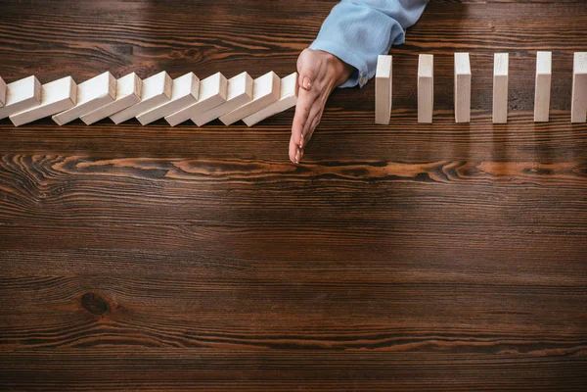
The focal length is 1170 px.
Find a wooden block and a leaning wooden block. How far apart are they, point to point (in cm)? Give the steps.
Wooden block: pixel (500, 87), depth ≈ 117.9 cm
Leaning wooden block: pixel (542, 86), depth ≈ 117.6 cm
Offset in the image plane ≈ 4.2 cm
Depth offset = 117.9 − 117.6 = 0.3 cm
Straight-line distance = √(offset in the image plane² + depth offset²) = √(4.2² + 0.3²) = 4.2 cm
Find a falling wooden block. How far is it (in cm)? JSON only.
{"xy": [462, 87], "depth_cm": 118.4}
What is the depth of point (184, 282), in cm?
112.9
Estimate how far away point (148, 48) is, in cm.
131.9
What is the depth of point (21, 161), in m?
1.222
